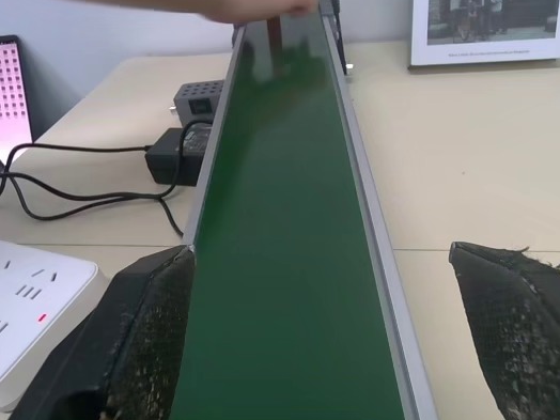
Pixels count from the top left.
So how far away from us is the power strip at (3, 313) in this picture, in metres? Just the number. 0.244
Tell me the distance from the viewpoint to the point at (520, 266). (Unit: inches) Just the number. 3.0
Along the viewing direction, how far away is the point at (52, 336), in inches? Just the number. 9.2
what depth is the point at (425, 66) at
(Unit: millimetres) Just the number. 516
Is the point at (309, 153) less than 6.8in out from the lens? No.
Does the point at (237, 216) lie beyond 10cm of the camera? Yes.
